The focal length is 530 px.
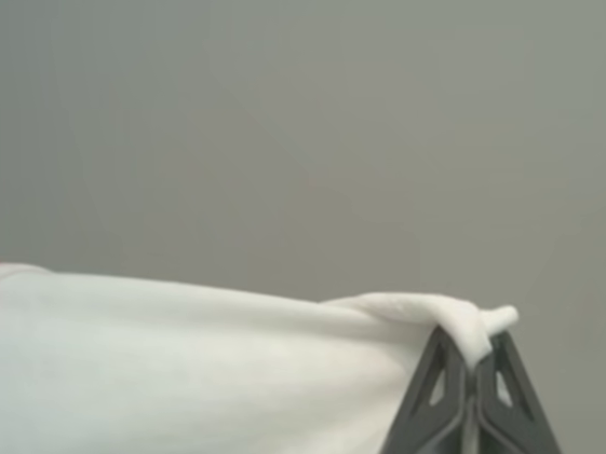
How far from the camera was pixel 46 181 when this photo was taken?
50.7cm

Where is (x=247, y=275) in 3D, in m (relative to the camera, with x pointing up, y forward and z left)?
(-0.042, 0.477, 0.044)

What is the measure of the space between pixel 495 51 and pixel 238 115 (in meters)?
0.192

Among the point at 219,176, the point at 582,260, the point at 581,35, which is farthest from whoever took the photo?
the point at 219,176

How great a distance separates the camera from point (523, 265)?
390mm

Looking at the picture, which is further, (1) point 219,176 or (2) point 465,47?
(1) point 219,176

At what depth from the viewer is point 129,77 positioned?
0.443 m

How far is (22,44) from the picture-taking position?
1.521 feet

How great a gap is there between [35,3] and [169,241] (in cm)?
18.9

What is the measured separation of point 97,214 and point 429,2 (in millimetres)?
321

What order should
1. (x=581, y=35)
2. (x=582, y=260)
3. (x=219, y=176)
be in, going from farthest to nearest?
(x=219, y=176)
(x=582, y=260)
(x=581, y=35)

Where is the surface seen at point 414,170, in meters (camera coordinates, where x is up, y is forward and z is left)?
(0.042, 0.394, -0.082)

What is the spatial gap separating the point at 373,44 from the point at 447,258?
165mm

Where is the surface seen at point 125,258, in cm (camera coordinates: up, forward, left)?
(-2.9, 51.0, 14.7)

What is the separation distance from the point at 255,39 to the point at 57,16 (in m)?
0.145

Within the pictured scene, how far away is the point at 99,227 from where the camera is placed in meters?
0.507

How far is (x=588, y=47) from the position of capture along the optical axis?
32.2 centimetres

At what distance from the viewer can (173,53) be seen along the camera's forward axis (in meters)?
0.424

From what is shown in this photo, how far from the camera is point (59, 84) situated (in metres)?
0.466

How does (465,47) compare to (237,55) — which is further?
(237,55)

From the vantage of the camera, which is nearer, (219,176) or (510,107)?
(510,107)

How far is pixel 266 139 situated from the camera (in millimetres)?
425

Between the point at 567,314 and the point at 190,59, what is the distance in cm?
34.4
